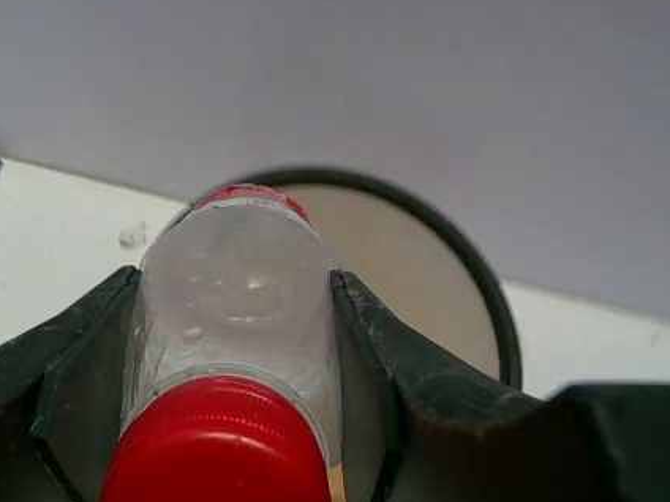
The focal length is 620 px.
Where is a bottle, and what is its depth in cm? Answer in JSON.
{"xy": [217, 496], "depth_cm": 8.0}
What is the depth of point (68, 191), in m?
0.61
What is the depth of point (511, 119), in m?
0.43
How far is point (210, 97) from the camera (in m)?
0.49
